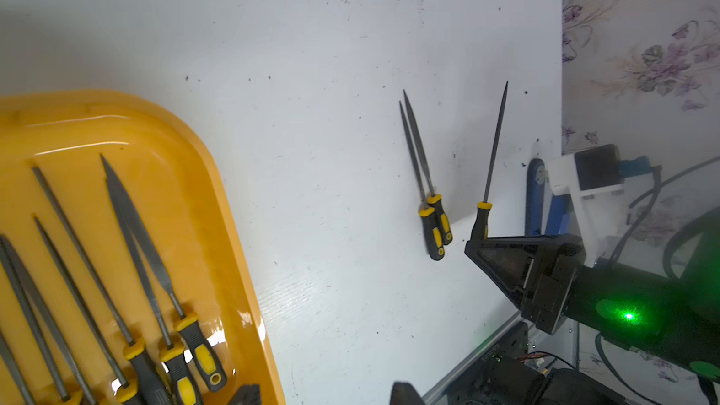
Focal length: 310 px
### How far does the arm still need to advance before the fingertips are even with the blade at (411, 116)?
It's 283 mm.

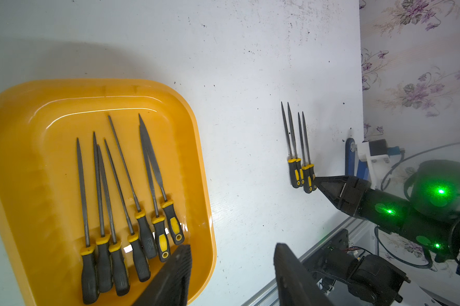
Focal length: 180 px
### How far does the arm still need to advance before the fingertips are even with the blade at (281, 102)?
It's 306 mm.

